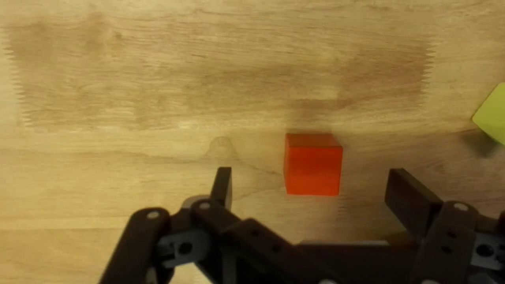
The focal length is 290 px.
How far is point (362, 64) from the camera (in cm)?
18.6
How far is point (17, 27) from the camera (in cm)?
18.4
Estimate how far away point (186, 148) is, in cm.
20.5
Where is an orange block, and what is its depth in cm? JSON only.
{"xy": [314, 171], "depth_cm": 17.6}
